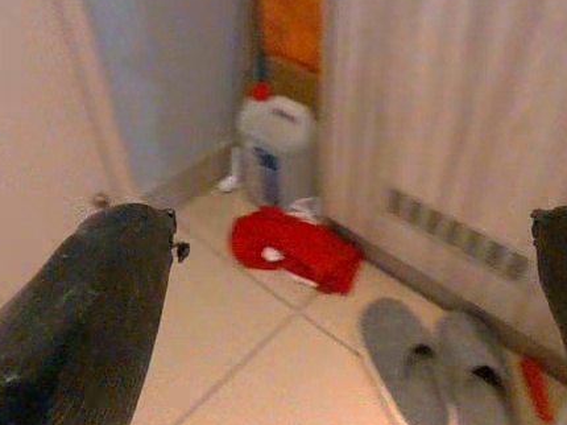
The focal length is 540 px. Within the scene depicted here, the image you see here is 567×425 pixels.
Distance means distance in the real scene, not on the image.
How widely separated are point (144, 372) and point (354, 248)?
0.92 meters

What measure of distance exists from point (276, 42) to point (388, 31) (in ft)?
1.18

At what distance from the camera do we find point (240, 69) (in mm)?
1085

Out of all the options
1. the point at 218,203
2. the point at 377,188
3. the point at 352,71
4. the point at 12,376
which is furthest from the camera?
the point at 218,203

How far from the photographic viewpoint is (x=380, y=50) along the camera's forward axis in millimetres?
722

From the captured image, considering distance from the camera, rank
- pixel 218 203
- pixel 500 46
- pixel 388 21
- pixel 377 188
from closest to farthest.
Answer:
1. pixel 500 46
2. pixel 388 21
3. pixel 377 188
4. pixel 218 203

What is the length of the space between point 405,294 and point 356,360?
0.15 metres

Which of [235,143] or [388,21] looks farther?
[235,143]

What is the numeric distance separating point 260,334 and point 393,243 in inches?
10.76

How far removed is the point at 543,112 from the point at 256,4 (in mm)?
598

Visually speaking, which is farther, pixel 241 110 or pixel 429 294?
pixel 241 110

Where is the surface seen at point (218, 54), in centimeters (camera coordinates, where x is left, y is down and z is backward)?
(12.7, -30.7, -103.0)

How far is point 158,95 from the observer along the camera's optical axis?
982 millimetres

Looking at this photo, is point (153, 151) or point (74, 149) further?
point (153, 151)

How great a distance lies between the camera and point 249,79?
1.09 metres

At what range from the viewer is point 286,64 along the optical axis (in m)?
1.01

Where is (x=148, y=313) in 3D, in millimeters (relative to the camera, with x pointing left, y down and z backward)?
(22, 16, -91)

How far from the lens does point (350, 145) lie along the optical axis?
86.3 centimetres

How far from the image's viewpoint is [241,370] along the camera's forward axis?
888 millimetres

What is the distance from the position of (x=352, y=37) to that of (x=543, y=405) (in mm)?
615

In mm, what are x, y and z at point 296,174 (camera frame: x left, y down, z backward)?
(-25, -72, -1018)

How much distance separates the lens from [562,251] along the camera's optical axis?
90 millimetres

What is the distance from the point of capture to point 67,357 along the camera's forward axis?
6.3cm
